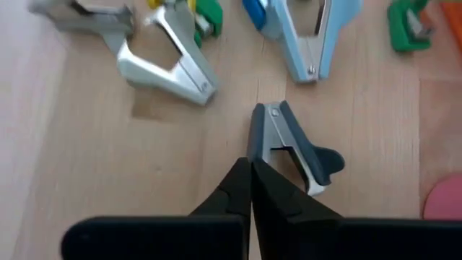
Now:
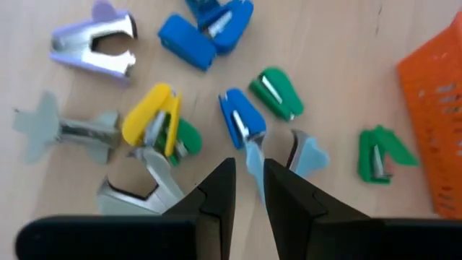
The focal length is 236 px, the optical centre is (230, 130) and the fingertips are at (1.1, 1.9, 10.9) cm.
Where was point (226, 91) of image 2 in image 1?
out of view
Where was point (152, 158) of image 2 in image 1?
[173, 16]
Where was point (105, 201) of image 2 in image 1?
[127, 68]
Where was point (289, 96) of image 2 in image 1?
out of view
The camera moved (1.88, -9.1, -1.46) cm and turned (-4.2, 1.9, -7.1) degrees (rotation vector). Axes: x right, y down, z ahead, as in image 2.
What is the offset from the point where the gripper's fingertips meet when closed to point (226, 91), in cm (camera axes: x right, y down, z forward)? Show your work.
Same point in image 1: out of view, so can't triangulate
Depth ≈ 16.1 cm
Right of the camera = (x - centre x) · depth / focal length = (226 - 230) · 16.1 / 236 = -0.3 cm
Down from the camera = (y - centre y) · depth / focal length = (91 - 130) · 16.1 / 236 = -2.7 cm
Offset = (right, down, depth) - fingertips = (-0.3, -2.7, 16.1) - (1.1, 1.9, 10.9) = (-1.4, -4.6, 5.2) cm
Would the fingertips close on that exact spot? no
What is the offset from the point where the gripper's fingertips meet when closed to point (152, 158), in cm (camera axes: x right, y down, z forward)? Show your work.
Same point in image 1: (173, 16)
Lens distortion: small
Corrected for the turn = (173, 16) rotated by (4.2, -1.9, 7.1) degrees = (179, -14)
Shift in y = -14 - 158 = -172 px
Pixels from centre = -14 - 130 = -144 px
Depth = (focal length · move down - pixels from centre · move ahead) / shift = (236 · (-9.1) - (-144) · (-1.46)) / (-172) = (-2147.6 - 210.24) / (-172) = -2357.84 / (-172) = 13.7 cm
Right of the camera = (x - centre x) · depth / focal length = (152 - 230) · 13.7 / 236 = -4.5 cm
Down from the camera = (y - centre y) · depth / focal length = (158 - 130) · 13.7 / 236 = 1.6 cm
Offset = (right, down, depth) - fingertips = (-4.5, 1.6, 13.7) - (1.1, 1.9, 10.9) = (-5.6, -0.3, 2.8) cm
Would the fingertips close on that exact spot? no
